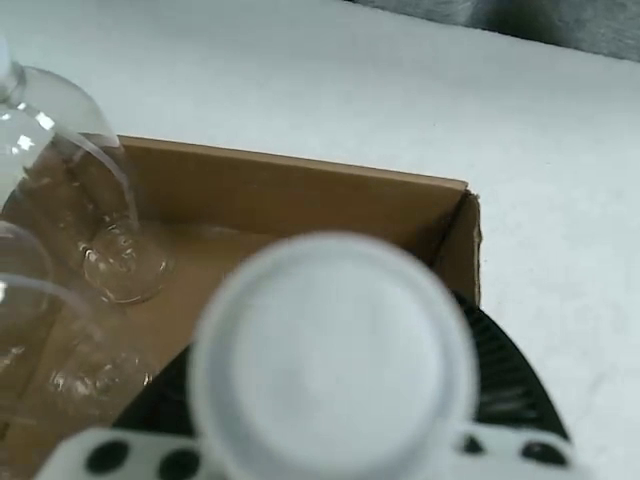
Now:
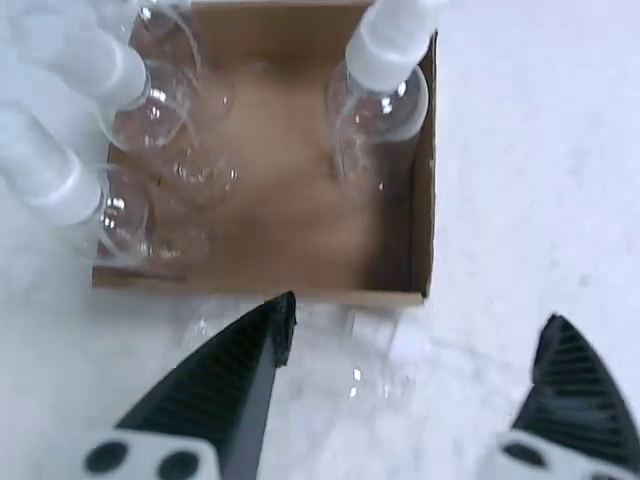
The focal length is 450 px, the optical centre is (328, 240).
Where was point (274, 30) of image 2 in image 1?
[243, 187]
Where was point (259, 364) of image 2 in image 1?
on the gripper
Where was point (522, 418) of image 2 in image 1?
on the gripper
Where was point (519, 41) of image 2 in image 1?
[562, 246]
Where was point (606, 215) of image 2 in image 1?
out of view
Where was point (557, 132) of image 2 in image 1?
[623, 381]
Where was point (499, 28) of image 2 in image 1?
[535, 226]
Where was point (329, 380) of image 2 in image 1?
out of view
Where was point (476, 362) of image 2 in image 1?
out of view
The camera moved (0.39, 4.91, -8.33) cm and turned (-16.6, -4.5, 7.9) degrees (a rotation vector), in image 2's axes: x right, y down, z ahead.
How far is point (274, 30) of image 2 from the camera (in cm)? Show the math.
Same point in image 1: (243, 187)
Lens distortion: small
Without the rotation = (243, 187) rotated by (16.6, 4.5, -7.9) degrees = (258, 59)
Parallax in y = 59 - 30 = 29 px
Pixels from centre = 59 - 240 = -181 px
Depth = (focal length * move down - pixels from centre * move ahead) / parallax = (450 * 4.91 - (-181) * (-8.33)) / 29 = (2209.5 - 1507.73) / 29 = 701.77 / 29 = 24.2 cm
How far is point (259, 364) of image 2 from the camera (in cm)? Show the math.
Same point in image 1: it moves with the camera, so can't triangulate
Estimated depth ≈ 10.2 cm
